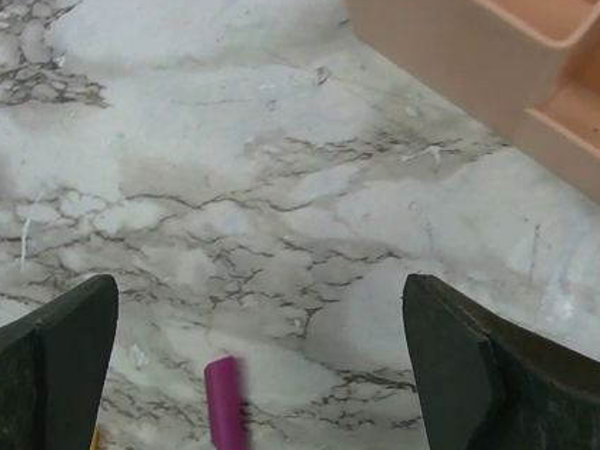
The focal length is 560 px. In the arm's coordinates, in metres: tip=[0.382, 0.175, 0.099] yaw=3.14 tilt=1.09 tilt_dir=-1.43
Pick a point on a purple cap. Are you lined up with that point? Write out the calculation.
Purple cap: pixel (223, 410)
Spot straight below the gripper: (318, 297)
Gap right in the picture ≈ -0.037 m
Gap up in the picture ≈ -0.044 m
Picture right, in the arm's axes = (cos(yaw), sin(yaw)) = (cos(3.14), sin(3.14)) = (-1.000, 0.002)
Picture up, in the arm's axes = (-sin(yaw), cos(yaw)) = (-0.002, -1.000)
Move = gap right × picture right + gap up × picture up = -0.037 × (-1.000, 0.002) + (-0.044) × (-0.002, -1.000) = (0.037, 0.044) m
New position = tip + move = (0.382, 0.175) + (0.037, 0.044) = (0.419, 0.219) m
Length of the move = √(0.037² + 0.044²) = 0.057 m
Lined up (within 0.02 m)? 0.057 ≥ 0.02, so no
